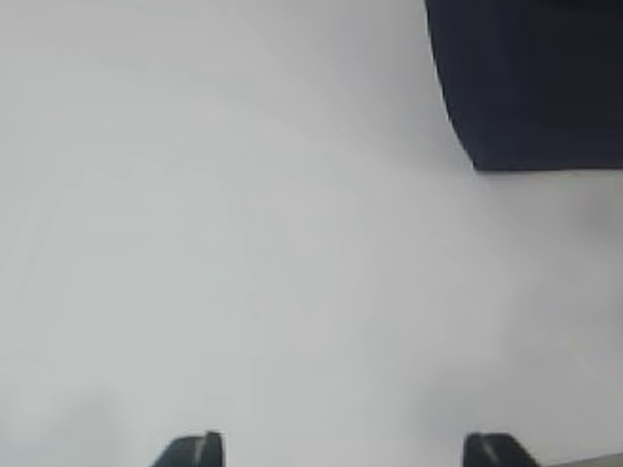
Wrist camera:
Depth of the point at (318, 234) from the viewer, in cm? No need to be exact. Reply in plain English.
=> 39 cm or so.
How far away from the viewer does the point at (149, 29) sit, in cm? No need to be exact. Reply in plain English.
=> That's 47 cm.
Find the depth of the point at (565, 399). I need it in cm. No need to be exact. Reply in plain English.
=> 34 cm, roughly.
